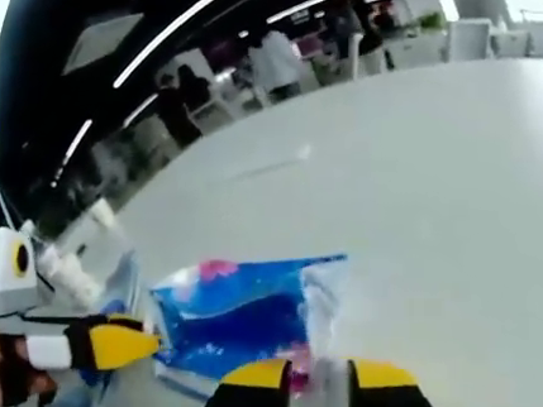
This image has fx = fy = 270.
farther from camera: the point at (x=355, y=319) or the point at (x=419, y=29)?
the point at (x=419, y=29)
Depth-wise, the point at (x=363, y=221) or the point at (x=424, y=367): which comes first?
the point at (x=424, y=367)
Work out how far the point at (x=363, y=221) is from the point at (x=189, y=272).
14.6 centimetres
